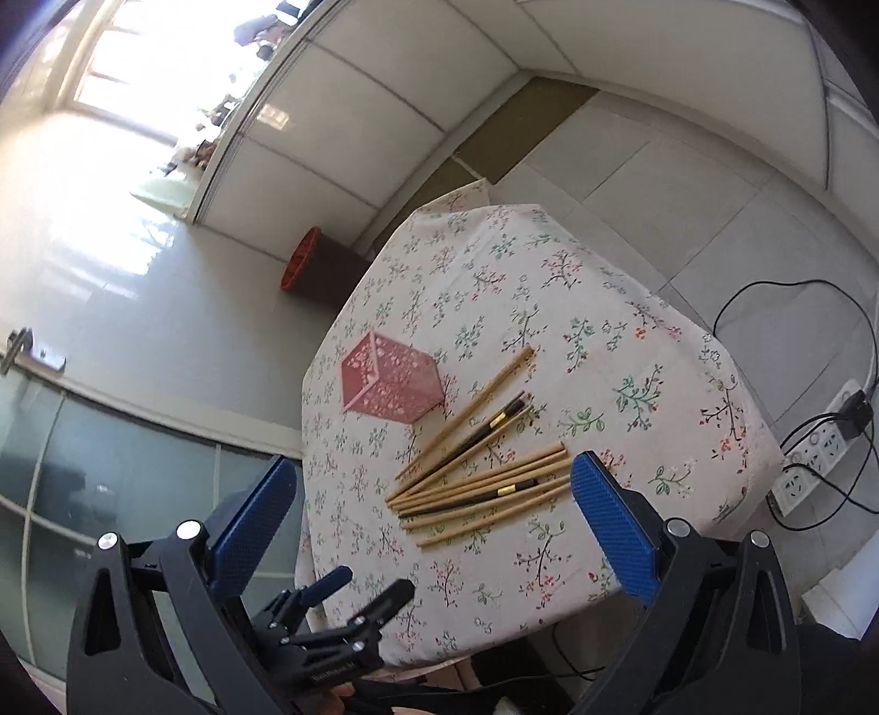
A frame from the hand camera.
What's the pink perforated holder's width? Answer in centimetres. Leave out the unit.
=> 12.8
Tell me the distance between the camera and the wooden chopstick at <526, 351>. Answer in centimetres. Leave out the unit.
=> 33.5
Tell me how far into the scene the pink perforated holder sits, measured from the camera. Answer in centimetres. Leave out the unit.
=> 35.3
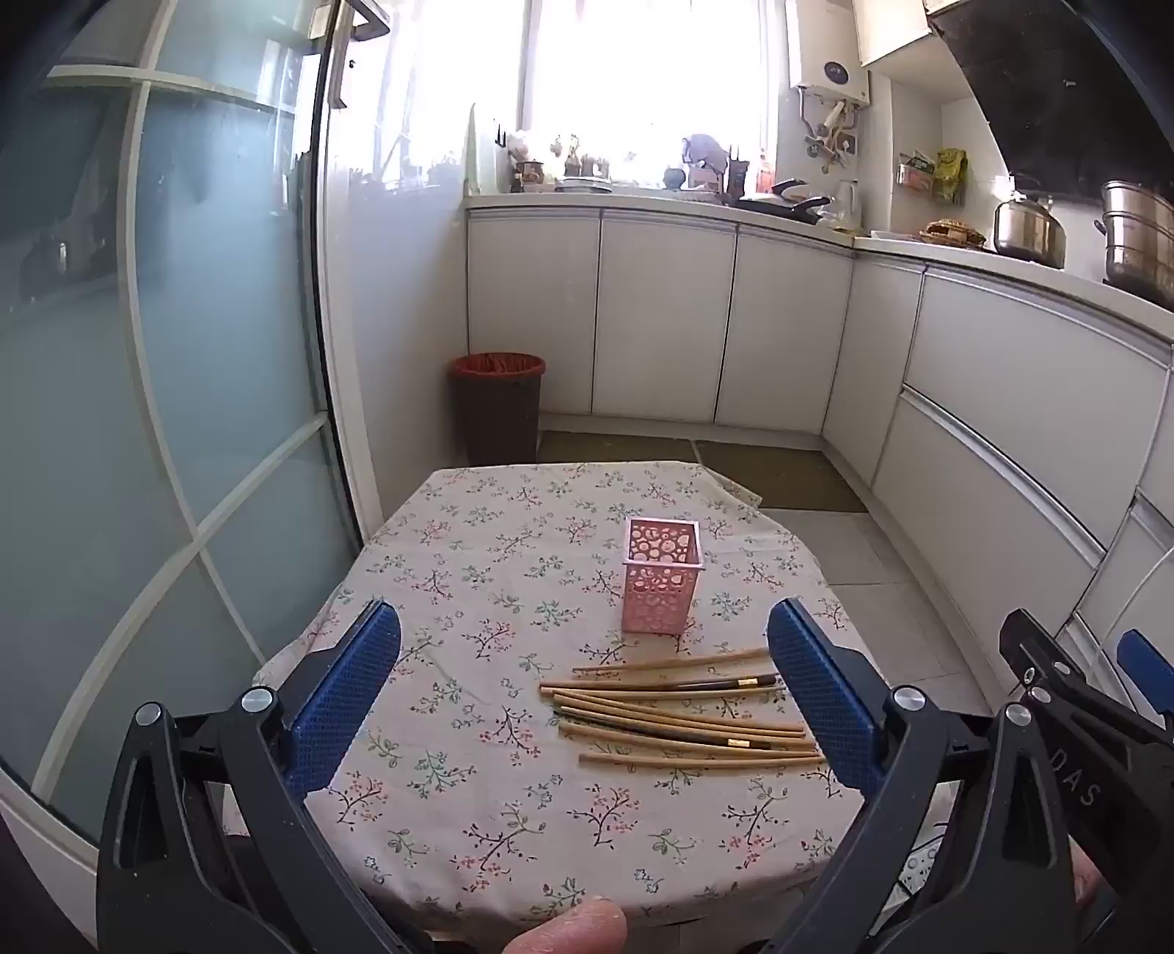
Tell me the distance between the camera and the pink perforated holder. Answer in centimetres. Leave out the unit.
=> 40.9
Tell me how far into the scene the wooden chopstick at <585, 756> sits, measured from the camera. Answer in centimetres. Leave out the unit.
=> 32.9
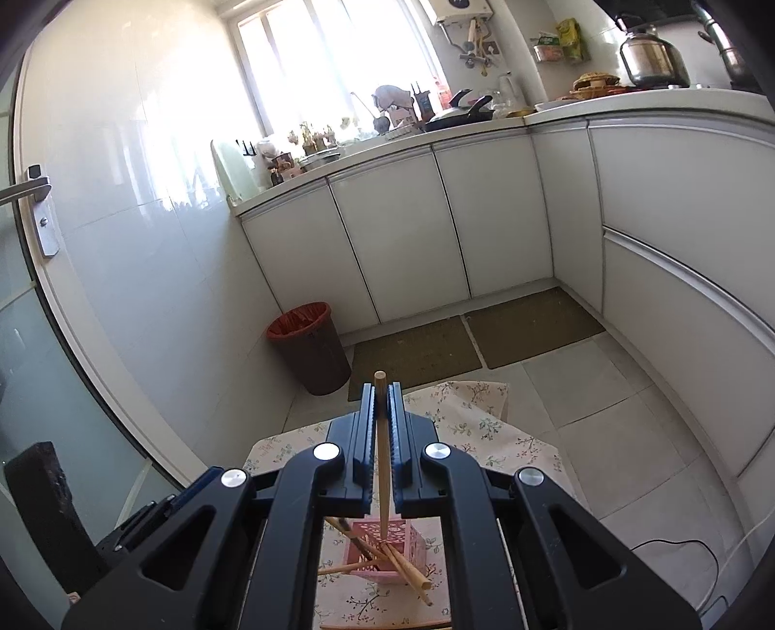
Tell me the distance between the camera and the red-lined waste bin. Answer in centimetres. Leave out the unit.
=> 100.1
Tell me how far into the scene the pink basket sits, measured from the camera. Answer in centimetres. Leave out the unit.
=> 25.9
